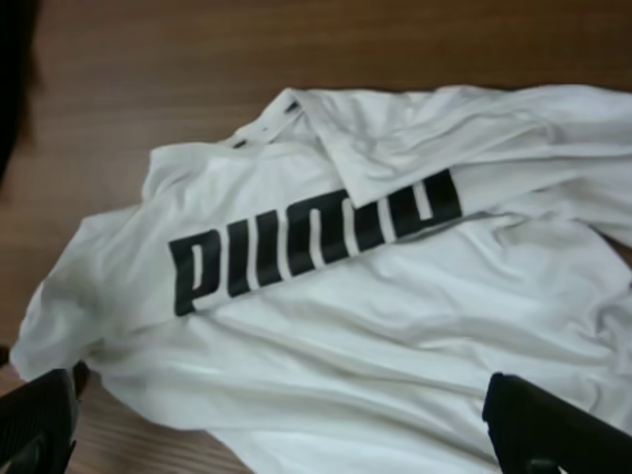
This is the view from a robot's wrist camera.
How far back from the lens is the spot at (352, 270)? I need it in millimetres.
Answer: 359 mm
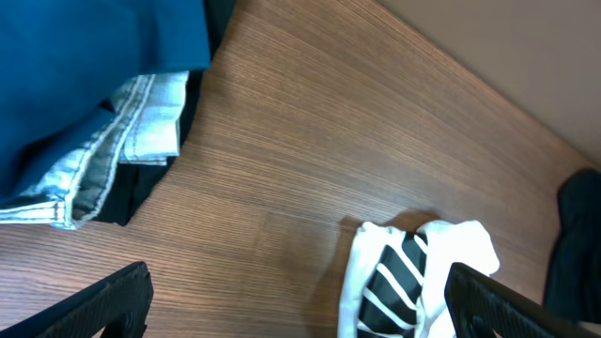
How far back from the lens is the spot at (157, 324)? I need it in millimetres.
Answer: 253 mm
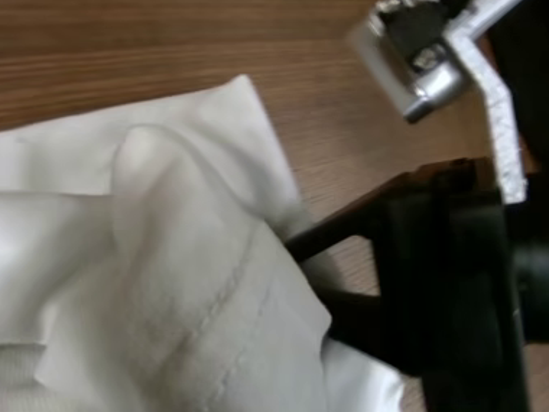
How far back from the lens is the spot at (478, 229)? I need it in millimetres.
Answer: 122 mm
